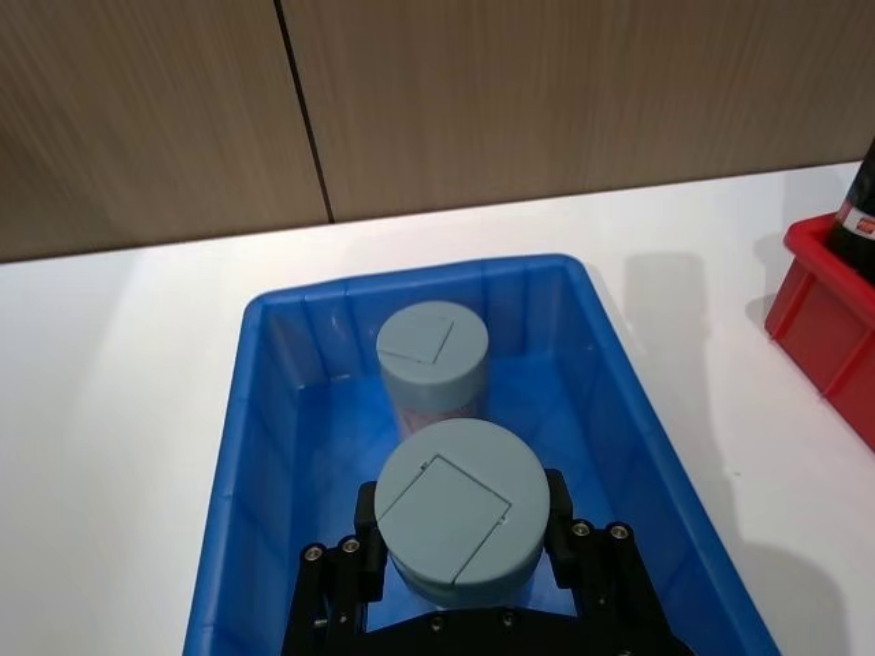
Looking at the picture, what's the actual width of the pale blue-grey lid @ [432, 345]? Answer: 4.4cm
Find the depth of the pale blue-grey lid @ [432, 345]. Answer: 22.5cm
